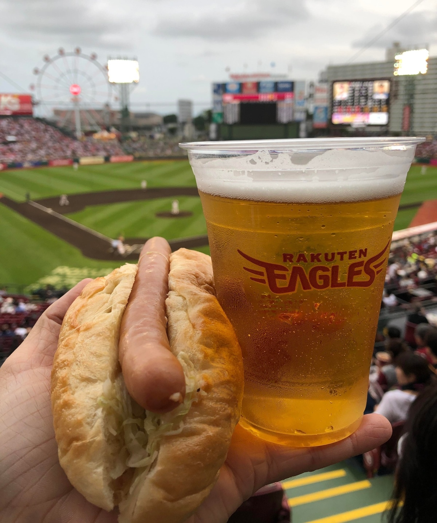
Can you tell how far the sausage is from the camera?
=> That's 280 millimeters.
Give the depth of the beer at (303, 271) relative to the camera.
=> Maybe 286 millimeters.
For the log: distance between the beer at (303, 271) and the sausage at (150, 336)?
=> They're about 75 millimeters apart.
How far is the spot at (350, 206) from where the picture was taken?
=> The camera is 282 millimeters from the spot at (350, 206).
